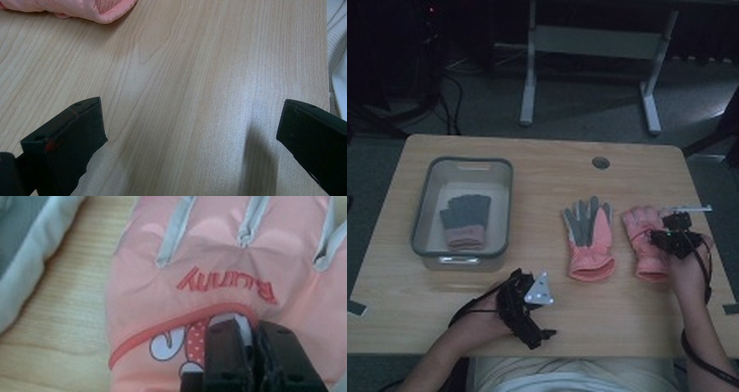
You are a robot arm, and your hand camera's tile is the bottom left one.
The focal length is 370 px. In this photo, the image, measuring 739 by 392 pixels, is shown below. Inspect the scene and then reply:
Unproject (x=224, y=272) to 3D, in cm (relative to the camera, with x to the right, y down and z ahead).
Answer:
(1.5, -0.6, 11.1)

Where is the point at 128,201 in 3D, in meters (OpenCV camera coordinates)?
(-0.022, -0.045, 0.194)

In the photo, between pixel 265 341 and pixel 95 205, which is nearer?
pixel 265 341

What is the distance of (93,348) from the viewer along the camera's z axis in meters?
0.158

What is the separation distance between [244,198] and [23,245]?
9.0cm

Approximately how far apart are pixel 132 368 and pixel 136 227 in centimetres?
6.2

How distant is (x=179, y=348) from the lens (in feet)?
0.353

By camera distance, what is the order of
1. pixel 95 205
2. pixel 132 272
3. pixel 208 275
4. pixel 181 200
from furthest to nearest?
pixel 95 205 → pixel 181 200 → pixel 132 272 → pixel 208 275

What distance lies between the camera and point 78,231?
18.8cm

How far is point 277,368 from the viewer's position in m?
0.078

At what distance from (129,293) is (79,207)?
83 millimetres

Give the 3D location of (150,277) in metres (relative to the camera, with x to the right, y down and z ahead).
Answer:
(-0.007, -0.005, 0.128)

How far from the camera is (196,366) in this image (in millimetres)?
102

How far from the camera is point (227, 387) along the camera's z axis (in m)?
0.075

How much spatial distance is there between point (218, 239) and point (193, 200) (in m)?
0.042

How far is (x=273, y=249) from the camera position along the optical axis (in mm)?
120

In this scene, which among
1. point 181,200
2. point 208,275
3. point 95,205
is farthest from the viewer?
point 95,205

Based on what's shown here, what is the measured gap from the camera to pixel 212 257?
0.118 m

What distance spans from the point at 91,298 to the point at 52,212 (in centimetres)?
3.9

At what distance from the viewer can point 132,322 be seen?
0.122 metres

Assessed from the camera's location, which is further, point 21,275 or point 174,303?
point 21,275

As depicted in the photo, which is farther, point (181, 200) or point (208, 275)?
point (181, 200)

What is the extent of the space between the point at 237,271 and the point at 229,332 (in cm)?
2.2
